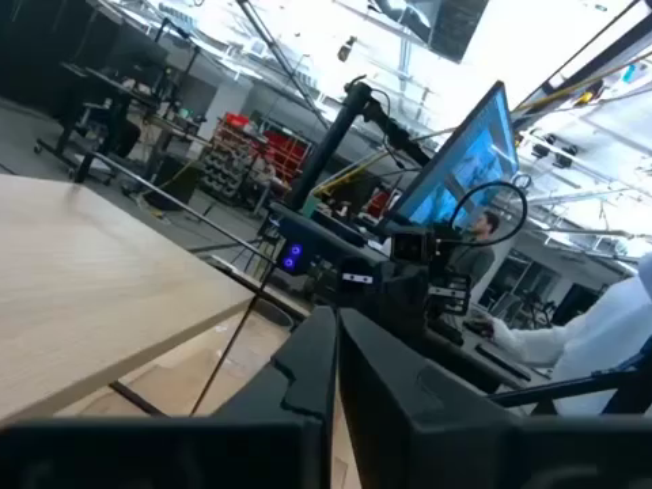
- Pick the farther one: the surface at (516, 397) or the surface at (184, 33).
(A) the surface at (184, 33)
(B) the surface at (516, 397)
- (A) the surface at (184, 33)
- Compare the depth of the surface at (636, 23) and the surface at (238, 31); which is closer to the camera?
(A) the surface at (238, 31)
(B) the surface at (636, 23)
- (B) the surface at (636, 23)
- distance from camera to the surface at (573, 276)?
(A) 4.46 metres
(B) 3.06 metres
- (A) 4.46 metres
